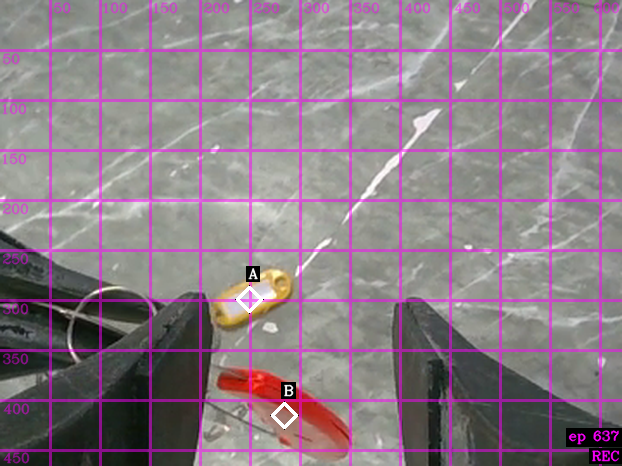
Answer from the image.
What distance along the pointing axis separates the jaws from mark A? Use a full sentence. Ignoring sideways offset, mark A is ahead of the fingertips along the gripper's axis by 0.132 m.
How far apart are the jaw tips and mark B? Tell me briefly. Distance from the fingertips to mark B: 0.050 m.
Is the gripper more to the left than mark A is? No.
